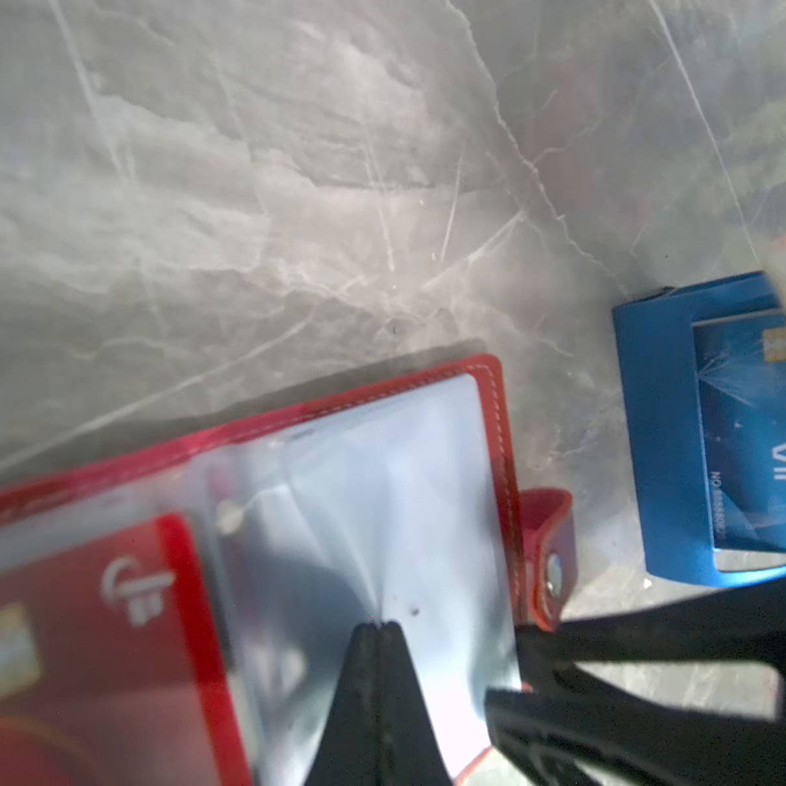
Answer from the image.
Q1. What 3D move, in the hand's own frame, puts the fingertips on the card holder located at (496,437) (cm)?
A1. right by 3.3 centimeters, up by 2.1 centimeters and forward by 4.6 centimeters

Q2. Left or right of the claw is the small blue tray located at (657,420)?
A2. right

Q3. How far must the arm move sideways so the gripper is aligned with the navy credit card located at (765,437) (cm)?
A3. right by 13.9 centimeters

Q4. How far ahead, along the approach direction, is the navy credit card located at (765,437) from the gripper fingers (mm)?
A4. 72 millimeters

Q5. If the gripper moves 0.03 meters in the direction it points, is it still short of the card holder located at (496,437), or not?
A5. yes

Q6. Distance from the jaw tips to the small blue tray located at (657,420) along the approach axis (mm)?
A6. 82 millimeters

